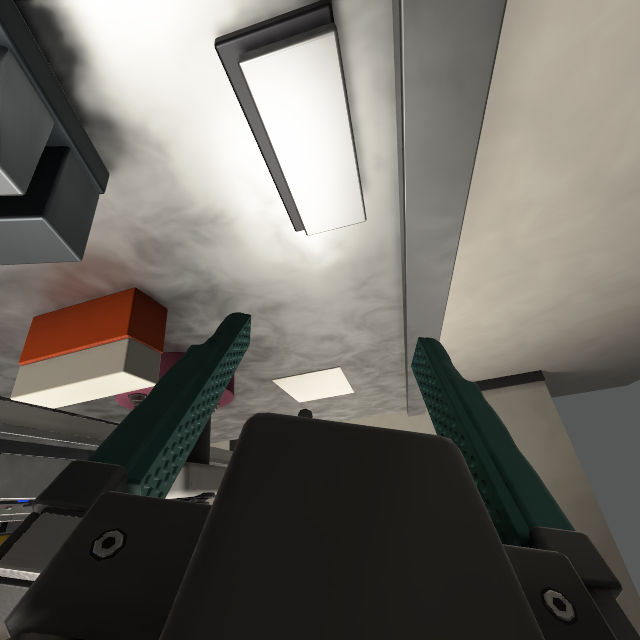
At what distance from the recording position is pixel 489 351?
3205 mm

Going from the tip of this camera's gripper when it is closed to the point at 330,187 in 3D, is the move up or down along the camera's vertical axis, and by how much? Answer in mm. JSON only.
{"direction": "up", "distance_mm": 102}

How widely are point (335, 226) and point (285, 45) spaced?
0.412 ft

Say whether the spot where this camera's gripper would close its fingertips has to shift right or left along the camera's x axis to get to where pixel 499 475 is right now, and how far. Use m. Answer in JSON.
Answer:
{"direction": "right", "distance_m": 0.040}

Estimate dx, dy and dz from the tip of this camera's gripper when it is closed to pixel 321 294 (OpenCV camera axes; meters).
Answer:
(-0.004, -0.040, 0.225)

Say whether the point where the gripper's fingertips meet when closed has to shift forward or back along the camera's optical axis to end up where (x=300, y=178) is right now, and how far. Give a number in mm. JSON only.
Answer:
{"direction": "forward", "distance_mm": 58}

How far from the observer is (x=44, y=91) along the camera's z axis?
0.166 metres

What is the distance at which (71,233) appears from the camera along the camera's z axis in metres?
0.184

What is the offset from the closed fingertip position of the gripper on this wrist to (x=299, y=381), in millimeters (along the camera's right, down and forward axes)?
(-45, 107, 482)

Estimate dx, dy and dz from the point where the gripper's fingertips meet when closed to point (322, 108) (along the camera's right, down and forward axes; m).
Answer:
(-0.005, -0.127, 0.019)

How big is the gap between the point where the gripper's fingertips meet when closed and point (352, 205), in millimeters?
128

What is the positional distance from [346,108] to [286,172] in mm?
53

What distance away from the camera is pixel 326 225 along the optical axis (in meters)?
0.267

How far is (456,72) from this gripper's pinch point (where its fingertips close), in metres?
0.157

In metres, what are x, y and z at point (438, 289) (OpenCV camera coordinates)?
(0.132, -0.034, 0.378)

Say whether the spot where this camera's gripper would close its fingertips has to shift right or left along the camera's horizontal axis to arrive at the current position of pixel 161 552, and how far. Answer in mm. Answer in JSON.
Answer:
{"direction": "left", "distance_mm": 30}

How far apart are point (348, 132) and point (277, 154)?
45mm

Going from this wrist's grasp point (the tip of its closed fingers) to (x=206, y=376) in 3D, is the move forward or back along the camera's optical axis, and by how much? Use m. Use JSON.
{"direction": "back", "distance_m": 0.056}

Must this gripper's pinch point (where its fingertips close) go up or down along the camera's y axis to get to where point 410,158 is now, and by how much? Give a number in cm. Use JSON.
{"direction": "up", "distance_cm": 11.7}

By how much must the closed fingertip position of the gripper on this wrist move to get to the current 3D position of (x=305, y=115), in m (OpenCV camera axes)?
(-0.014, -0.124, 0.022)
